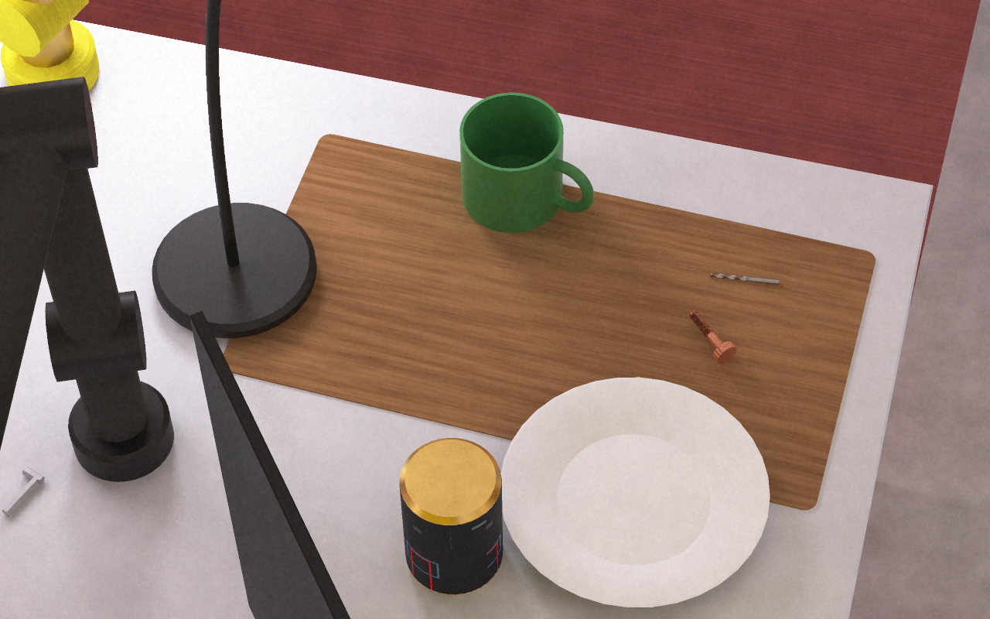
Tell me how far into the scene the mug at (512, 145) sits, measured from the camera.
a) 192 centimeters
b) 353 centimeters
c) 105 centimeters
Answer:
a)
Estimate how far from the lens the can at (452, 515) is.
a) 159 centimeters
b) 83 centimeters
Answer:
a)
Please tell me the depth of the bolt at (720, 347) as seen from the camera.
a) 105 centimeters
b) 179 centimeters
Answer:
b)
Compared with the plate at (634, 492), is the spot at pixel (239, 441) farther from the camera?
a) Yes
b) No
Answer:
b)
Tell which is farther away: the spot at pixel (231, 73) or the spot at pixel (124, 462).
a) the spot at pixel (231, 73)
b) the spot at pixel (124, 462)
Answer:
a)
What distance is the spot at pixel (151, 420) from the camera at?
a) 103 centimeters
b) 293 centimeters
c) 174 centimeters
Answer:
c)
